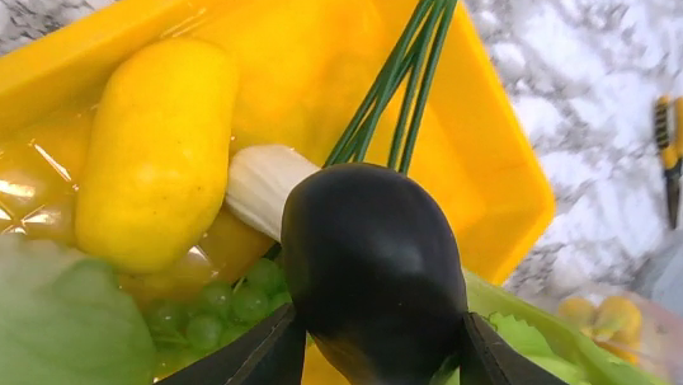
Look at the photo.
**how far the cabbage seen at [72, 350] from gripper fingers**
11.5 cm.

**Is the yellow tray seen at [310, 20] beyond where the jaws end up after a 60 cm advance along their pointing direction? Return a boolean.**
False

**Is the yellow tray left or right of the gripper, and by how much?**
5.1 cm to the left.

